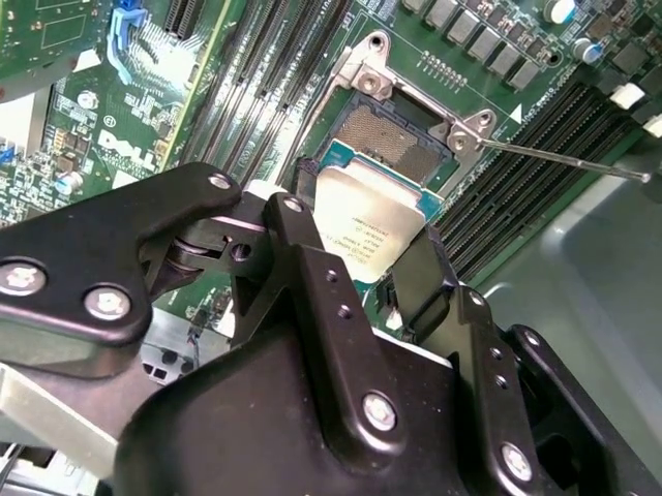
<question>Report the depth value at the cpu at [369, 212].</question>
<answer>approximately 14.6 centimetres</answer>
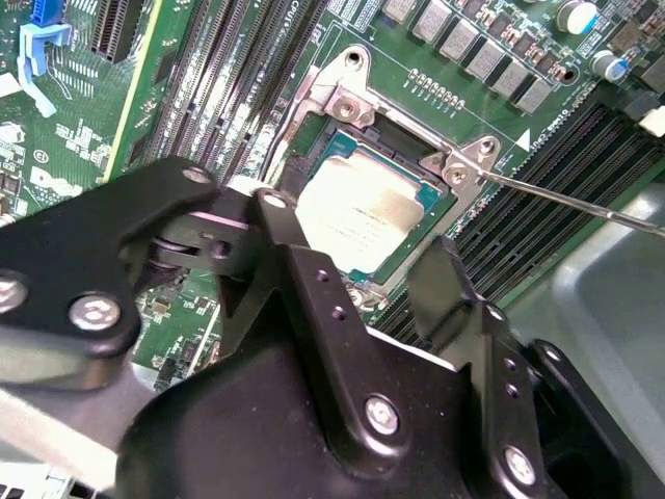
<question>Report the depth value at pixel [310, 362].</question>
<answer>approximately 7.1 centimetres</answer>
